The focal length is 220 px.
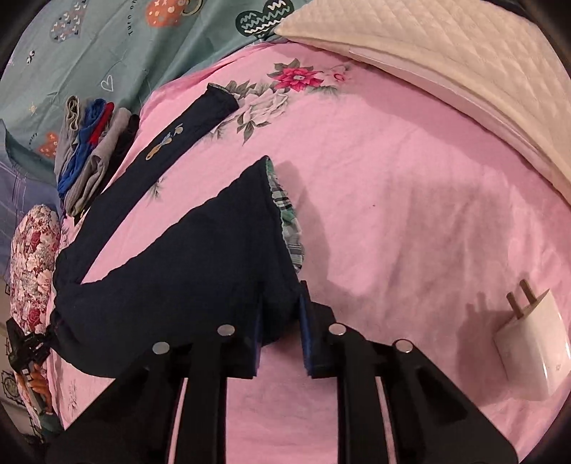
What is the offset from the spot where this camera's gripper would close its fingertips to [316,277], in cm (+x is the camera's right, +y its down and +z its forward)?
(1.9, -0.9, 0.3)

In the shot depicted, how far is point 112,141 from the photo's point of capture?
1.060ft

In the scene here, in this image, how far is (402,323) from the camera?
0.099m

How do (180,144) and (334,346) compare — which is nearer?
(334,346)

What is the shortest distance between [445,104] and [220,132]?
0.277 meters

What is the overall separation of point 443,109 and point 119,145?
1.796ft

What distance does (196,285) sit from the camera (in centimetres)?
14.9

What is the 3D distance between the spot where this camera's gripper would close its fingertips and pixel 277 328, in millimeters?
24

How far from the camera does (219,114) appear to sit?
0.265 m

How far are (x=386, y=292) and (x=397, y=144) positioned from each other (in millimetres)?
126

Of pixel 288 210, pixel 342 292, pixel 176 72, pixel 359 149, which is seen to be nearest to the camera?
pixel 342 292

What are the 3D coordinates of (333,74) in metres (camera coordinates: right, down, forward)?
(0.072, -0.225, 0.247)

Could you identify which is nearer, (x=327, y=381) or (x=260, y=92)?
(x=327, y=381)

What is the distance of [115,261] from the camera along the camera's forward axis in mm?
239

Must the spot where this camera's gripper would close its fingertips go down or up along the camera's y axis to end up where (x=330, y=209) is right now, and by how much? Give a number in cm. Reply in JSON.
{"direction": "up", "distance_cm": 5.3}

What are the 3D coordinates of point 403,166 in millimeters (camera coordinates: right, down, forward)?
(95, -52, 148)

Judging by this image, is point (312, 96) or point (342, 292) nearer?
point (342, 292)

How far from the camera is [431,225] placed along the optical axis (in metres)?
0.120

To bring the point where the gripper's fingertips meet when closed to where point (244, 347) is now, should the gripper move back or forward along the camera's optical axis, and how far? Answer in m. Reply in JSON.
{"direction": "back", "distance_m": 0.058}

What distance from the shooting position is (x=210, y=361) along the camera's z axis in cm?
6.0

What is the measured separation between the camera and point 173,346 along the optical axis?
0.066 metres

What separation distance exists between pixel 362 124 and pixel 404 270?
14.7 cm

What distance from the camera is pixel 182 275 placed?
6.21 inches

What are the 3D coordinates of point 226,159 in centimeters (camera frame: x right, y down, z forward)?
(-6.1, -7.9, 22.3)

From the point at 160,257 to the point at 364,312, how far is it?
170mm

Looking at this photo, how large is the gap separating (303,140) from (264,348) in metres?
0.178

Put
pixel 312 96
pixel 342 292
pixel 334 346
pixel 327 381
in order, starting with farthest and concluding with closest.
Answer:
pixel 312 96 → pixel 342 292 → pixel 327 381 → pixel 334 346
